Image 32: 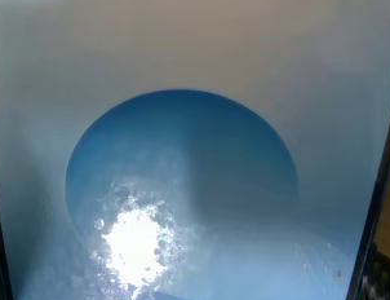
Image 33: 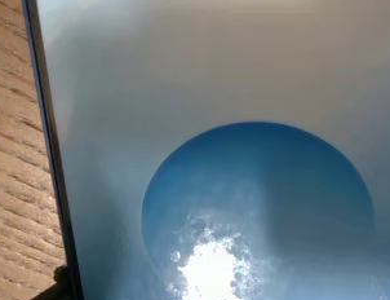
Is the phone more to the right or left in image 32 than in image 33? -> left
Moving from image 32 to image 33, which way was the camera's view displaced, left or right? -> left
